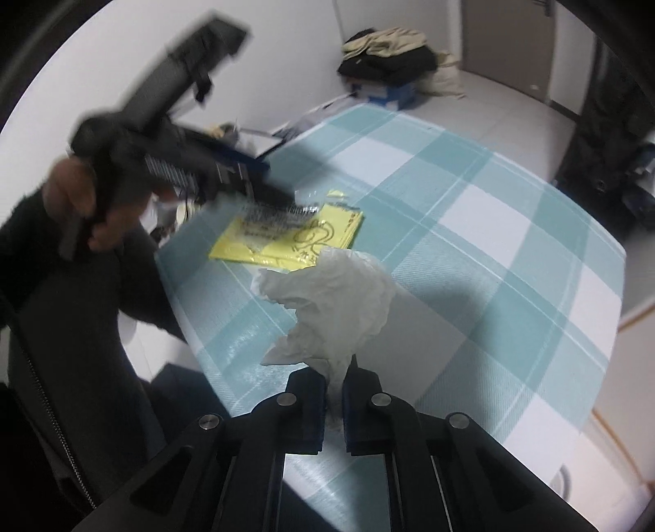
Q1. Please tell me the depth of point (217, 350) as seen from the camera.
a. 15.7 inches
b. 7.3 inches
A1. b

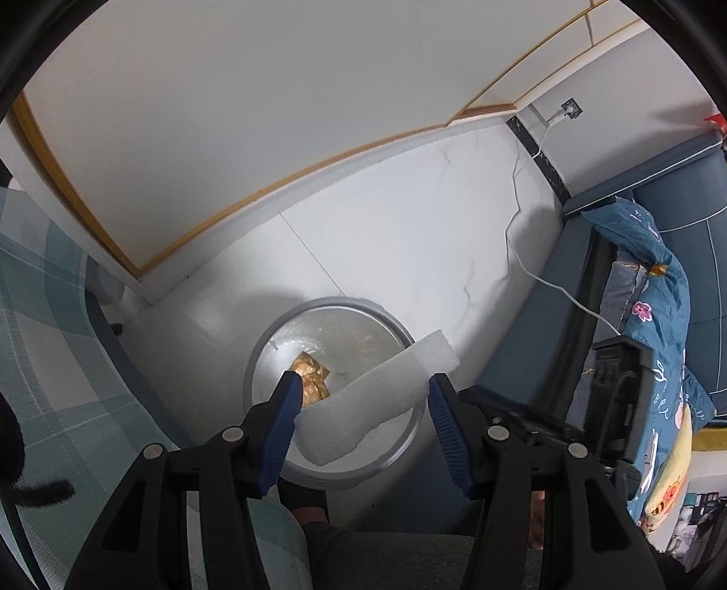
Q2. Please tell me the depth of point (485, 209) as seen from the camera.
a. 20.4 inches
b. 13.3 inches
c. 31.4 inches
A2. c

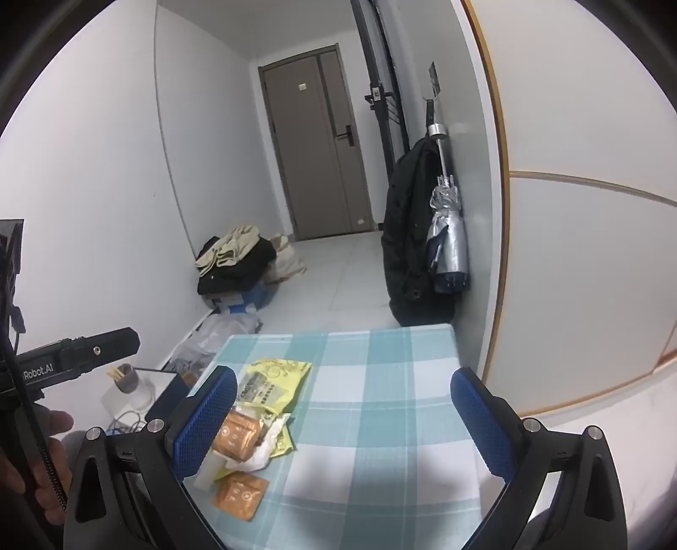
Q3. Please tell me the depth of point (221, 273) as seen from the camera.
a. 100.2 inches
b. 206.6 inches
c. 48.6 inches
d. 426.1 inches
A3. c

